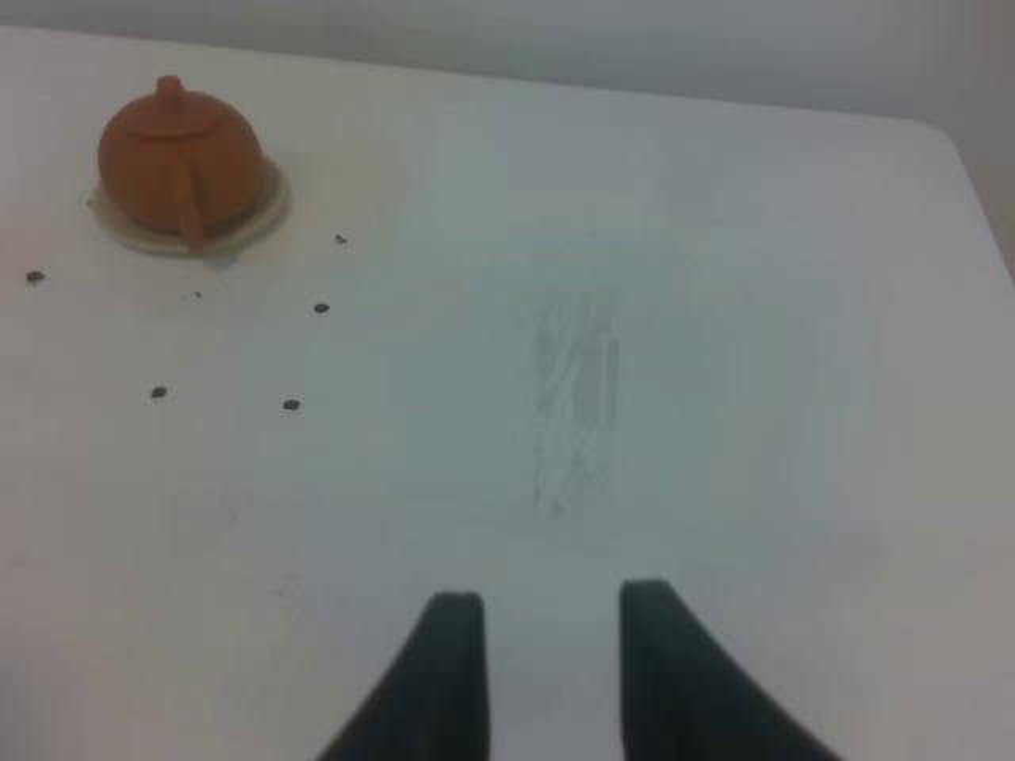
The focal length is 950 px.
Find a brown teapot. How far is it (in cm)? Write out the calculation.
Location: (181, 165)
Opposite edges: (128, 217), (236, 109)
Apparent size = √((236 - 128)² + (217 - 109)²) = 153 px
Actual size ≈ 8.4 cm
Depth = focal length × actual size / apparent size = 950 × 8.4 / 153 = 52.2 cm
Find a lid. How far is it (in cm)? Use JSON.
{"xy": [175, 111], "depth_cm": 52.4}
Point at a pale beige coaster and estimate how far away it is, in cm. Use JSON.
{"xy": [273, 205], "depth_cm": 56.0}
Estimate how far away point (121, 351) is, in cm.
48.0
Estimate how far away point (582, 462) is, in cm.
44.9
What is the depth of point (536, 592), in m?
0.400
